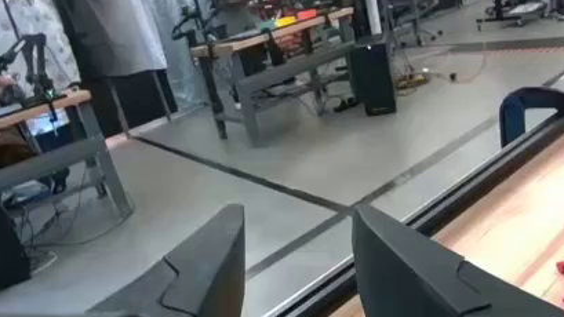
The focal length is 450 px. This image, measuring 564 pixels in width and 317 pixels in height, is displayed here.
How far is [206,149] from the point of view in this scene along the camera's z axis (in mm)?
4036

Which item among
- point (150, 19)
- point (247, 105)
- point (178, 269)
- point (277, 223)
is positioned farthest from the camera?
point (150, 19)

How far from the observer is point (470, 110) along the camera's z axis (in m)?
3.367

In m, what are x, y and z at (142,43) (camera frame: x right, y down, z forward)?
(-1.614, -1.332, 5.064)

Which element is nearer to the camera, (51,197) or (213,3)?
(51,197)

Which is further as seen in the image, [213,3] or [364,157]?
[213,3]

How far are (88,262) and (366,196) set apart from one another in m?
1.625

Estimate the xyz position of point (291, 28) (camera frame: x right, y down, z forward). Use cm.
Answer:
(7.3, -106.4, 363.1)

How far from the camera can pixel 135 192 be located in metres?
3.431

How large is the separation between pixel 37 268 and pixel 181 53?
10.523ft

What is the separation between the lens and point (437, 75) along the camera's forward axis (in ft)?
14.362

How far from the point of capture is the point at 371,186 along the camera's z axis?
2.600 m

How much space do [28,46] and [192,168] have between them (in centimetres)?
148.4

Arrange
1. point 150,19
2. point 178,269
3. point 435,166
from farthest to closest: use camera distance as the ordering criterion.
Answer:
point 150,19, point 435,166, point 178,269

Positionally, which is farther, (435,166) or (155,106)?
(155,106)

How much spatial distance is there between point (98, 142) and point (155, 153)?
132.0cm

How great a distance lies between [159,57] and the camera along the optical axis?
16.917 ft

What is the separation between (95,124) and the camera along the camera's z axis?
9.674 ft

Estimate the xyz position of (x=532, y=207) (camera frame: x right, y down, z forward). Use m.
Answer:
(0.243, 0.047, 0.443)

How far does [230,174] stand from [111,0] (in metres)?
2.842

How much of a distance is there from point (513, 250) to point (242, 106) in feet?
10.987

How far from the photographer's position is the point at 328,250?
6.906ft

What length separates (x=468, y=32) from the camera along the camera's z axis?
5460 millimetres
